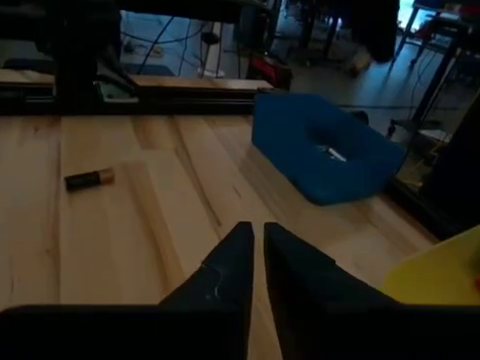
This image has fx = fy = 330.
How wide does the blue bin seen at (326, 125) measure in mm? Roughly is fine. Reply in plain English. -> The width across the blue bin seen at (326, 125) works out to 194 mm.
